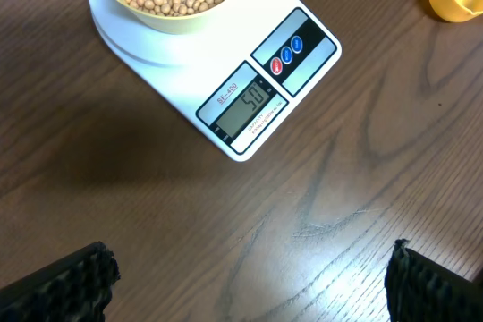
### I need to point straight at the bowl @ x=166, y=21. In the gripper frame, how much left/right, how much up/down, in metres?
0.060 m left, 0.071 m up

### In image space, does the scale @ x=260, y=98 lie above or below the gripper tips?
above

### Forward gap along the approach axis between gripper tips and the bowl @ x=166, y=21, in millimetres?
about 152 mm

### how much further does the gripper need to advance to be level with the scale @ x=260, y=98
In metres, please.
about 0.191 m

